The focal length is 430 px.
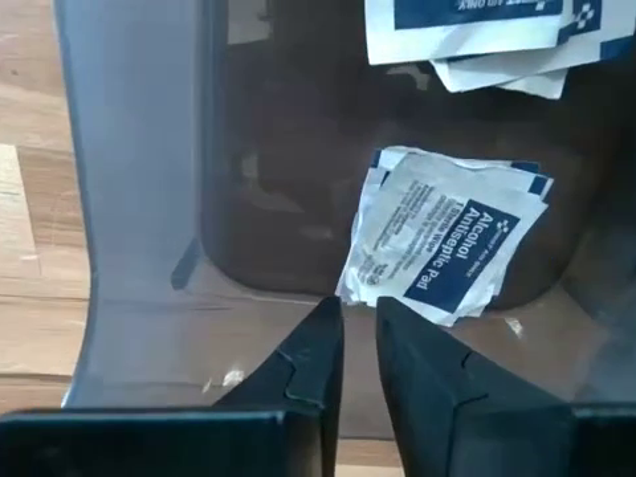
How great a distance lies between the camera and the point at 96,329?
0.150 metres

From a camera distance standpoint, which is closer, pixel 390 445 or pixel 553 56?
pixel 553 56

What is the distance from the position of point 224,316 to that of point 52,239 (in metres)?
0.061

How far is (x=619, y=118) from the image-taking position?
121 mm

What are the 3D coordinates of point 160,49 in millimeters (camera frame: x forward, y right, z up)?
(113, -41, 49)

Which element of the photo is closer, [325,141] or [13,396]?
[325,141]

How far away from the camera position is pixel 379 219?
0.408 ft

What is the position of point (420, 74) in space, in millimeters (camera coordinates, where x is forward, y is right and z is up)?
(115, 27, 44)

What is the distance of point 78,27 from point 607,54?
0.133 metres

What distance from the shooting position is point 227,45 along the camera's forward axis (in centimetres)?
11.1

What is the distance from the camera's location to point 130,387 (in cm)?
16.2

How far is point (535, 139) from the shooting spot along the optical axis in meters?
0.124

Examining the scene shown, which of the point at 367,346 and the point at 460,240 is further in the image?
the point at 367,346

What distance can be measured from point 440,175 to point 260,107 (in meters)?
0.053

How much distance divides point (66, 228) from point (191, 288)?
43 millimetres

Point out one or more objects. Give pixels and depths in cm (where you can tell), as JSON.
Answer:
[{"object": "white packet", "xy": [441, 249], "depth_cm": 13.0}, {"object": "clear bin", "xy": [130, 199]}]

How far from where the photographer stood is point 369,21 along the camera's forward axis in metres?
0.096

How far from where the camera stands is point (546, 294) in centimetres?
15.2
